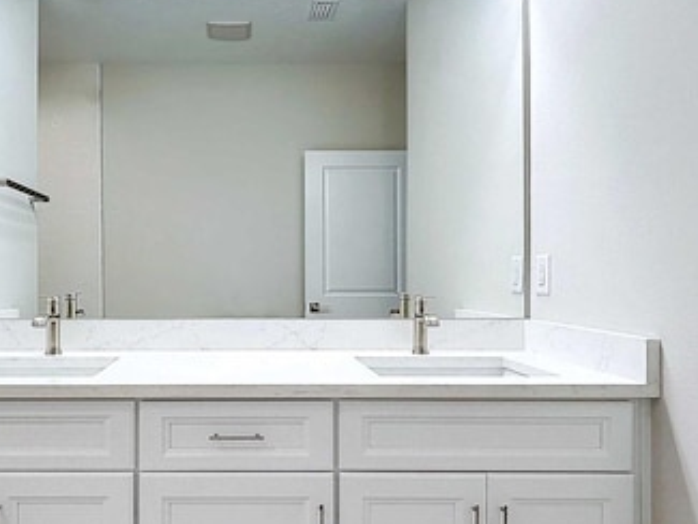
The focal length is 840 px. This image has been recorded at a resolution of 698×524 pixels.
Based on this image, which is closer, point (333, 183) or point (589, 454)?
point (589, 454)

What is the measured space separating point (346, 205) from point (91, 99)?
807 millimetres

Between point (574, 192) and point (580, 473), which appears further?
point (574, 192)

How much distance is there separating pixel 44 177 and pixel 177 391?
0.99m

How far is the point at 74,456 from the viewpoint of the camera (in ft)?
5.55

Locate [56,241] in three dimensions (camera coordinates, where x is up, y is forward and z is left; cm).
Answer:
(6, 238, 86)

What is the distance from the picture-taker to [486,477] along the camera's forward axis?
180cm

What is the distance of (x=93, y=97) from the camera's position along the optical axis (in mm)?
2389

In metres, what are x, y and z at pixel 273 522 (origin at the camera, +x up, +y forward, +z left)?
(-0.55, 1.74, 0.16)

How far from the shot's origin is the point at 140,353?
7.76ft

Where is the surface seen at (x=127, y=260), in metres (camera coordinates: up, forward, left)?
(0.00, 2.40, 0.65)

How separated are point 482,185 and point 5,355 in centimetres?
144

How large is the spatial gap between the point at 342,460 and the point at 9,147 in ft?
4.50

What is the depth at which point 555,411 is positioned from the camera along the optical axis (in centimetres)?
183

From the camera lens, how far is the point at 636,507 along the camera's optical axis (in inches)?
72.5

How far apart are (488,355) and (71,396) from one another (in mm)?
1178

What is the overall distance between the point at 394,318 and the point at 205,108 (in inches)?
32.6

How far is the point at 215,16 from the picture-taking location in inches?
95.1

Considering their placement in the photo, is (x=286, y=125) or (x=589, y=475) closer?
(x=589, y=475)

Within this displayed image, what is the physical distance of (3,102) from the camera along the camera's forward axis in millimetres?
2369

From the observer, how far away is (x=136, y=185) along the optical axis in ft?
7.90
